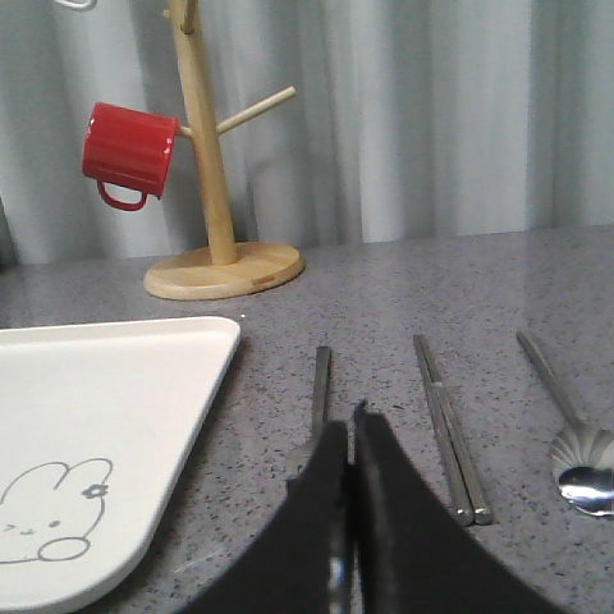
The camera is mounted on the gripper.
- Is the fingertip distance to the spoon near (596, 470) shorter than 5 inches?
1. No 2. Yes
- 1
